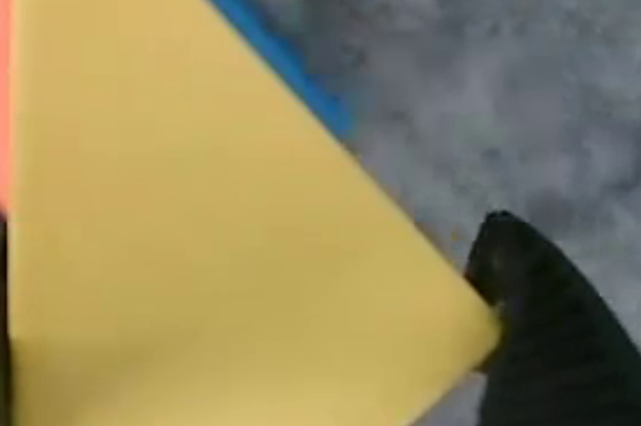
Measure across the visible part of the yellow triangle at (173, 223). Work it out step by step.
Physical size ≈ 4.0 cm
Opposite edges: (12, 223), (408, 223)
Size in the image = 408 − 12 = 396 px
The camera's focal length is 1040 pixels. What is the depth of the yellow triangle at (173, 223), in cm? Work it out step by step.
Distance = focal length × physical size ÷ size in the image = 1040 × 4.0 ÷ 396 = 10.5 cm
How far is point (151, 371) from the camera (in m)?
0.11
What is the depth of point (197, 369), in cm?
11.0
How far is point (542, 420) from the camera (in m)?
0.09
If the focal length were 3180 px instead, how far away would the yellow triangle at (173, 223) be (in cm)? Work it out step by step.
Distance = focal length × physical size ÷ size in the image = 3180 × 4.0 ÷ 396 = 32.1 cm
